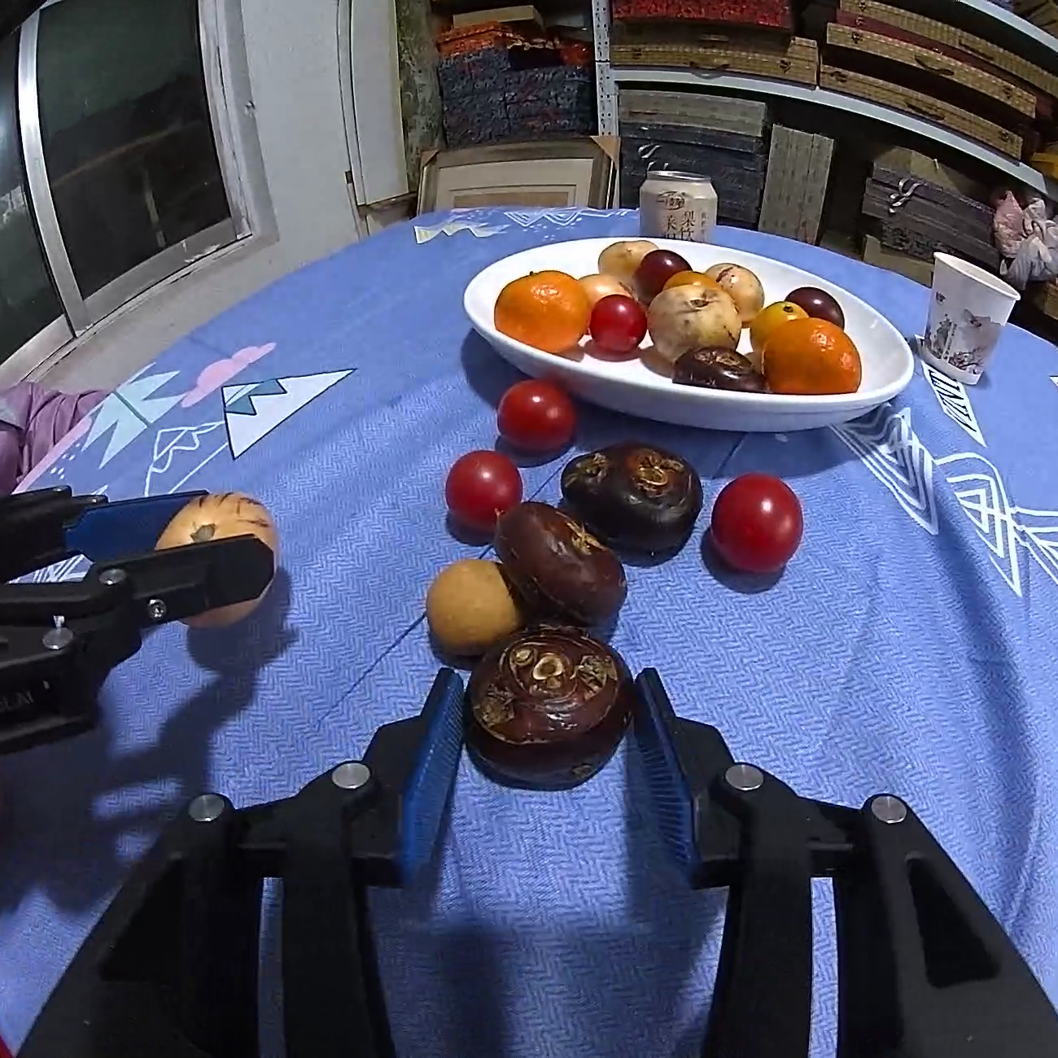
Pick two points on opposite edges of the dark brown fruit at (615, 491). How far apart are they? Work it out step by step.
Actual size ≈ 4.7 cm
Endpoints: (561, 480), (699, 510)
Size in the image = √((699 - 561)² + (510 - 480)²) = 141 px
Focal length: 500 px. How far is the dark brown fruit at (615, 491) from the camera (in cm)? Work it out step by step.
Distance = focal length · actual size / size in the image = 500 · 4.7 / 141 = 16.7 cm
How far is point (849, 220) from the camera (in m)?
0.94
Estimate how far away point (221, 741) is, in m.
0.12
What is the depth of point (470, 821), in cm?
11.2
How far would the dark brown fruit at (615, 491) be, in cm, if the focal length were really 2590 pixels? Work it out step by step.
Distance = focal length · actual size / size in the image = 2590 · 4.7 / 141 = 86.3 cm
